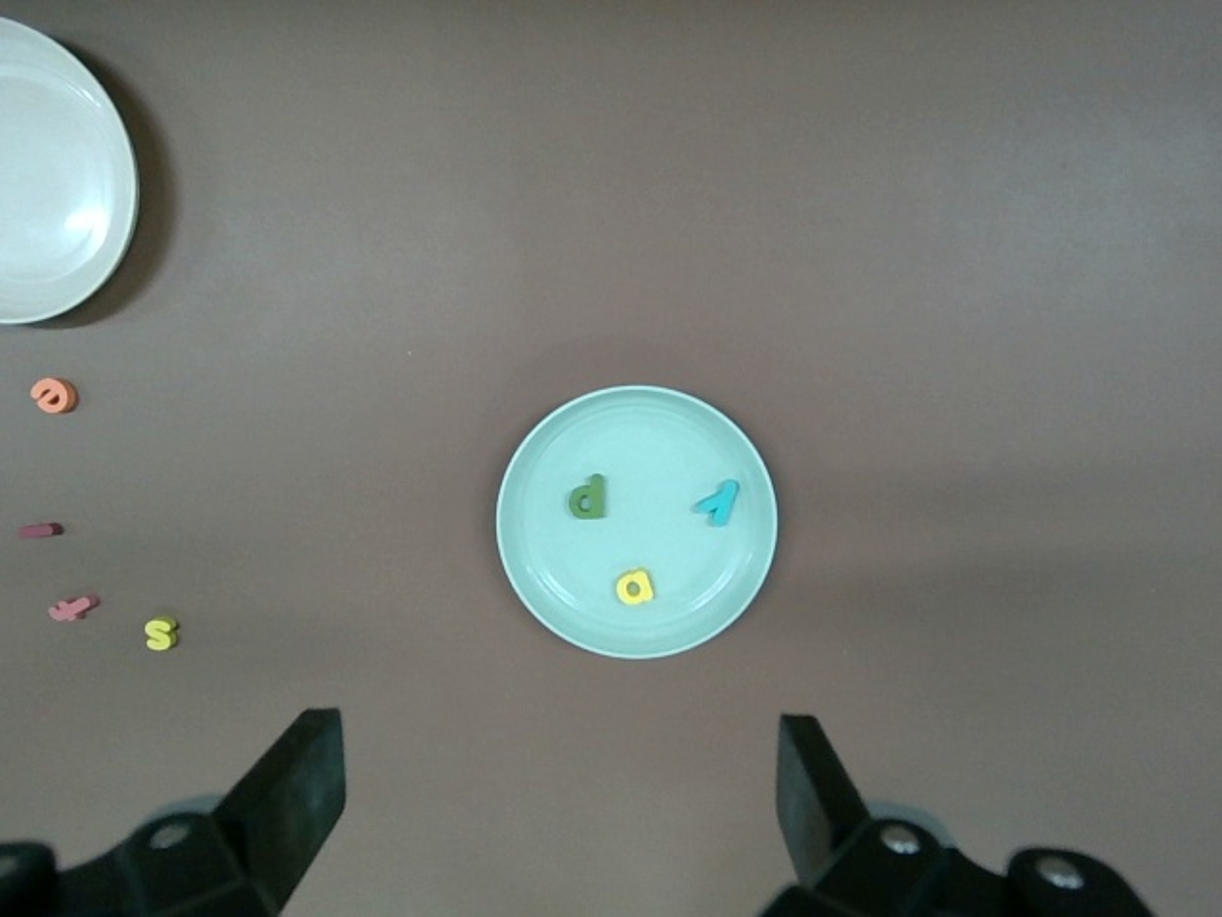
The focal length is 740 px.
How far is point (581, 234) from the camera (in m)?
0.518
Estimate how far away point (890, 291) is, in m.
0.518
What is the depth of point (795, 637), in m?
0.559
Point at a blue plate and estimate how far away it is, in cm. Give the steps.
Location: (638, 495)
Opposite edges: (497, 522), (776, 522)
Size in the image = 776 − 497 = 279 px
Real size ≈ 19.8 cm
Distance from the camera = focal length × real size ÷ size in the image = 740 × 19.8 ÷ 279 = 52.5 cm
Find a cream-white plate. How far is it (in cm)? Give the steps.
Location: (65, 148)
Opposite edges: (68, 52), (68, 310)
Size in the image = 310 − 52 = 258 px
Real size ≈ 17.0 cm
Distance from the camera = focal length × real size ÷ size in the image = 740 × 17.0 ÷ 258 = 48.8 cm
